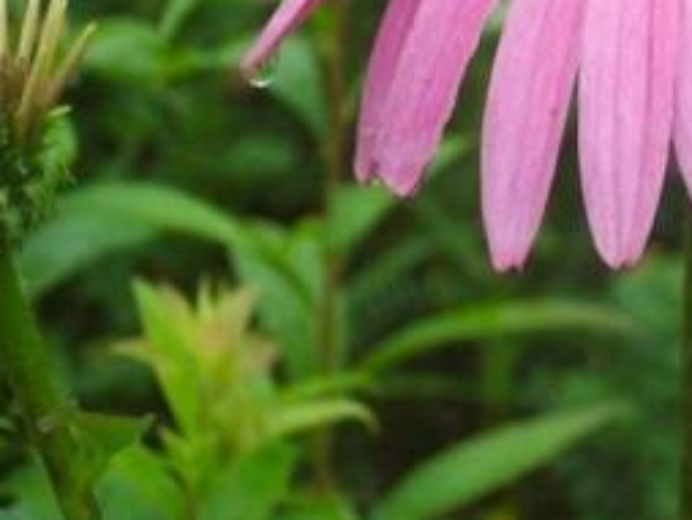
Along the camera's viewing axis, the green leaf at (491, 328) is 34.0 centimetres out.
